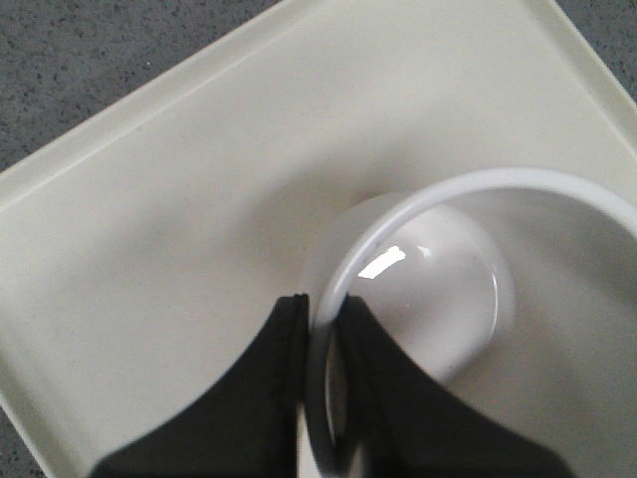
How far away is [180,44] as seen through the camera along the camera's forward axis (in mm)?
237

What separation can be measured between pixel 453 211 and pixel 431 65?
3.87 inches

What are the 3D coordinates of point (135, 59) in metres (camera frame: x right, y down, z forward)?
(-0.087, -0.075, 0.234)

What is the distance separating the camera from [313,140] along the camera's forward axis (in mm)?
233

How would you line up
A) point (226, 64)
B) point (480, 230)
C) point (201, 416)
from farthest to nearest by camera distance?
point (226, 64) > point (480, 230) > point (201, 416)

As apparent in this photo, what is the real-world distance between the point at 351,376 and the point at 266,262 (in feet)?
0.448

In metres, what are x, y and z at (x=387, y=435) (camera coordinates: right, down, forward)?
(0.009, 0.029, 0.065)

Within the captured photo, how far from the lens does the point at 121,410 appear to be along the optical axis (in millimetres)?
210

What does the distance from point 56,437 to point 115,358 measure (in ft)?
0.125

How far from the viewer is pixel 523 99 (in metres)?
0.244

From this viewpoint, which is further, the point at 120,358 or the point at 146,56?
the point at 146,56

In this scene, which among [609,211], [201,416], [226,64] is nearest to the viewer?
[201,416]

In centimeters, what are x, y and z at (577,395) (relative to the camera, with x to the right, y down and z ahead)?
(7.9, 5.5, 15.0)

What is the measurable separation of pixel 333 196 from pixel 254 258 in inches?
1.85

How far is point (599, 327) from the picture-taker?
0.147 m

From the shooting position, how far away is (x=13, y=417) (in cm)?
19.7

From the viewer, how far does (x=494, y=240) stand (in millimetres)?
176

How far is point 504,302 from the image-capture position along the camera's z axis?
182 mm

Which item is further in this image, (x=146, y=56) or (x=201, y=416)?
(x=146, y=56)

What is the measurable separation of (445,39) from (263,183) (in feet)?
0.382

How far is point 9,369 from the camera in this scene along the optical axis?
0.671 feet

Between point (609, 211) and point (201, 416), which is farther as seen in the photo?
point (609, 211)

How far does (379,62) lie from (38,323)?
196 millimetres
